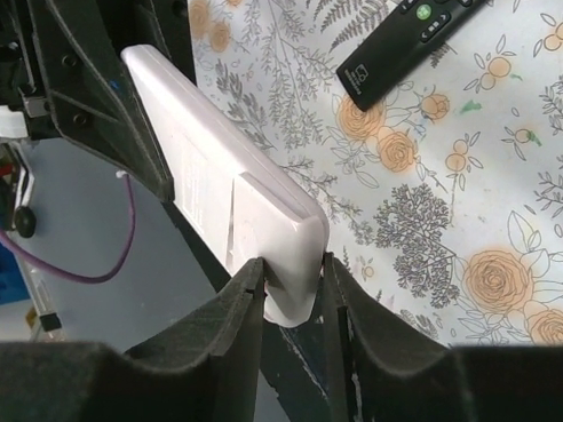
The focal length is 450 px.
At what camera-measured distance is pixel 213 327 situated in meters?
0.088

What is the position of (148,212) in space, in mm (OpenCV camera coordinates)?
(-156, 1, 533)

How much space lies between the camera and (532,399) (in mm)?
31

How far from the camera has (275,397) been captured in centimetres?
41.3

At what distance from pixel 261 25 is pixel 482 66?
0.642ft

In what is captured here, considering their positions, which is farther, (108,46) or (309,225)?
(108,46)

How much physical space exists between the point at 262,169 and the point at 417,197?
0.594ft

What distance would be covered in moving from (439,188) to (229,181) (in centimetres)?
18.3

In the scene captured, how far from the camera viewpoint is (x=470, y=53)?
0.880 feet

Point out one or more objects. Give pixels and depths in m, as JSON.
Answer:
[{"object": "floral tablecloth", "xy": [526, 159], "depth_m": 0.252}]

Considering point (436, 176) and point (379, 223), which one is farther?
point (379, 223)

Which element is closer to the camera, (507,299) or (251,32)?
(507,299)

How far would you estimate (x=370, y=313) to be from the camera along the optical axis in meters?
0.095

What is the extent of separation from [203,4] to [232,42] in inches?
2.40

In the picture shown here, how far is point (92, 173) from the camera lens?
62.3 cm

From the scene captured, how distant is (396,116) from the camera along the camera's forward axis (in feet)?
1.002

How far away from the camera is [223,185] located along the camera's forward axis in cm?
15.6

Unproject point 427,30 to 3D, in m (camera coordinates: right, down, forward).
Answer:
(0.090, -0.111, 0.271)
